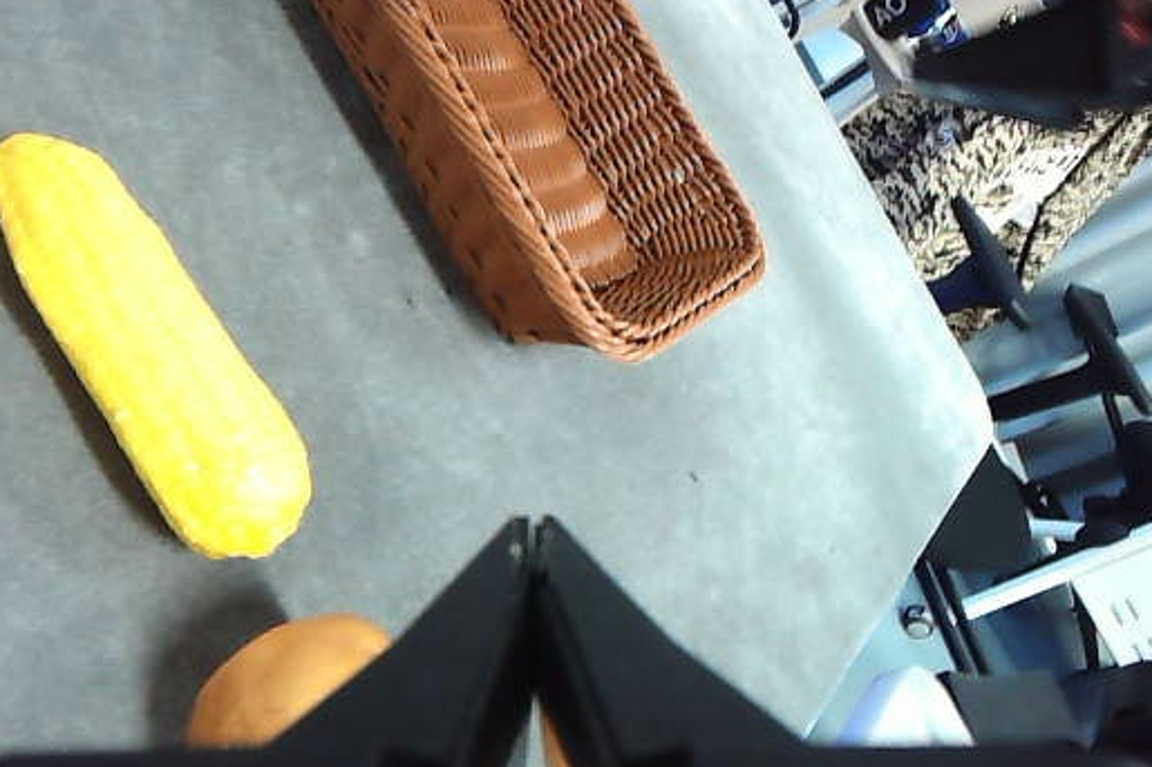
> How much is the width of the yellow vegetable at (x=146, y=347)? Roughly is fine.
About 4 centimetres.
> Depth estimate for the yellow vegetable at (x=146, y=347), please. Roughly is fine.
About 27 centimetres.
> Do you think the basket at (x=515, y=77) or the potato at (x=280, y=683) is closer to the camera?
The potato.
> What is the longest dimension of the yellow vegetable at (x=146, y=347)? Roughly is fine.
About 14 centimetres.
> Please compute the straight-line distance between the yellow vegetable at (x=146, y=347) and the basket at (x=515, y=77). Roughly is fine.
About 31 centimetres.
